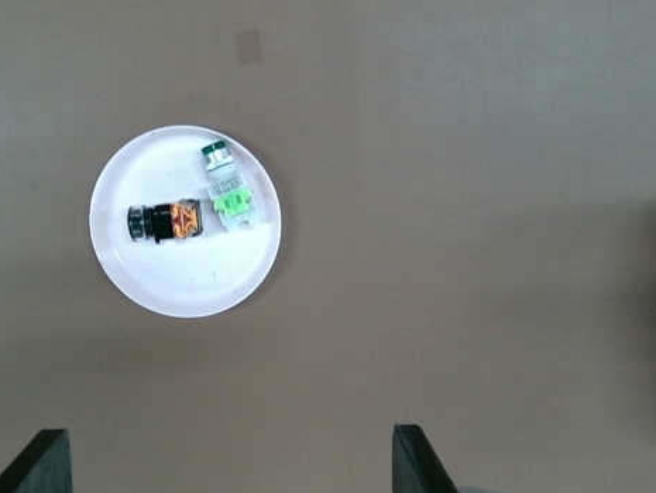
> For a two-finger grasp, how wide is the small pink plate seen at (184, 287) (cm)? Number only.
18.6
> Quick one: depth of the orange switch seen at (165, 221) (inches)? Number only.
20.1
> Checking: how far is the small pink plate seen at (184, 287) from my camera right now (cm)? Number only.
54.7
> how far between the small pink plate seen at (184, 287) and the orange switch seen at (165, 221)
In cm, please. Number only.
7.6
